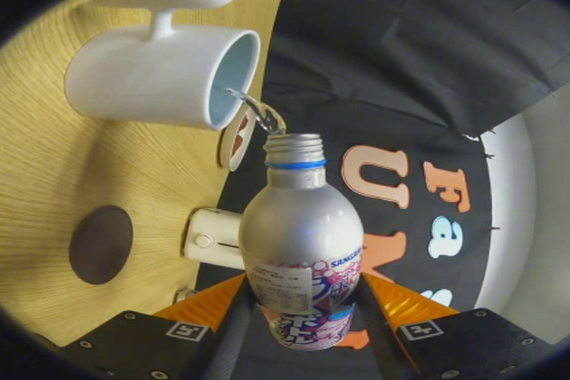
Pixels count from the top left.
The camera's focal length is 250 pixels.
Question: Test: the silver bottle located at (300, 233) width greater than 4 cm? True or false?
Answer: True.

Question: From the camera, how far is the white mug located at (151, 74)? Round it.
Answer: 8 cm.

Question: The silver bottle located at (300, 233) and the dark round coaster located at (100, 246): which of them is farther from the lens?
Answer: The dark round coaster.

